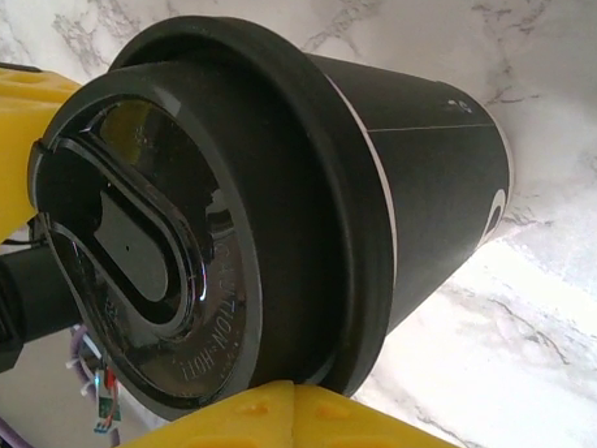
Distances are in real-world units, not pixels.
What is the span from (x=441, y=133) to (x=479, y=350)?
104 mm

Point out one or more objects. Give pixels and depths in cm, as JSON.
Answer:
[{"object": "lid", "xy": [159, 246], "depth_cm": 8.8}]

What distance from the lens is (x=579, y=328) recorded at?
0.17m

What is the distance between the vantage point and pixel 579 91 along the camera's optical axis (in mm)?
151

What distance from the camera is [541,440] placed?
182 millimetres

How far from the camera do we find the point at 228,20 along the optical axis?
0.09 m

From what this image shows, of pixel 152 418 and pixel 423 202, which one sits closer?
pixel 423 202

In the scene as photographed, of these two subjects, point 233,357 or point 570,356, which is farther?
point 570,356

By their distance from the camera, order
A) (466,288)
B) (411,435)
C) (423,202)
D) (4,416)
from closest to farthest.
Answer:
(411,435)
(423,202)
(466,288)
(4,416)

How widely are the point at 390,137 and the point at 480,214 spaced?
2.05 inches

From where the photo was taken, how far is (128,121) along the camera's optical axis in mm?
91

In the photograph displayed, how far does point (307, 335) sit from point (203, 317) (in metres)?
0.02

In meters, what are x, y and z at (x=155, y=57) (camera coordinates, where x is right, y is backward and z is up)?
(-0.029, -0.102, 0.033)

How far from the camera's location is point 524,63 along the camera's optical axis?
0.16 metres

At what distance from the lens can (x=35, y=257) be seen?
32.7 cm

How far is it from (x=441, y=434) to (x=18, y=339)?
0.818 ft

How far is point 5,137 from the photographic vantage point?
0.11m

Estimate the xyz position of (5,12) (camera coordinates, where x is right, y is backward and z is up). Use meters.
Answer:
(-0.236, -0.402, 0.171)
